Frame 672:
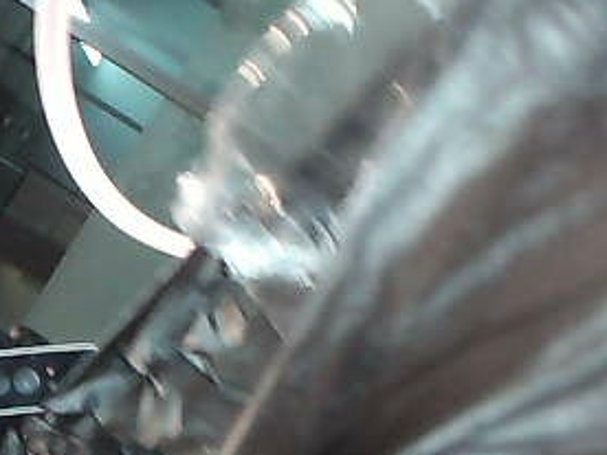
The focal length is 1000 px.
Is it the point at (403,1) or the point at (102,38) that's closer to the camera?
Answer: The point at (403,1).
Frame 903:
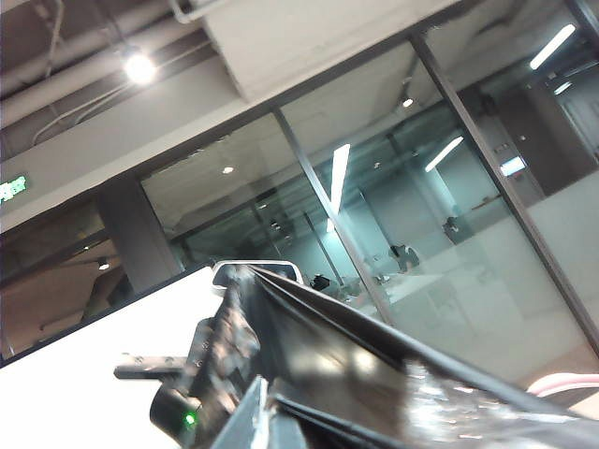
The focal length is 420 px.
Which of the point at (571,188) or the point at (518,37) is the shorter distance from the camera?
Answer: The point at (571,188).
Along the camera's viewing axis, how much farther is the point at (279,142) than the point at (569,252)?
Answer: 53 cm.
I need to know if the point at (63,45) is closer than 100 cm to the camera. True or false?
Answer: False.
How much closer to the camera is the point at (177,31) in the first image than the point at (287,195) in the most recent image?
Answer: 62 cm.
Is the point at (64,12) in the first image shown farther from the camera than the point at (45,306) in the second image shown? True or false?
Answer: False.
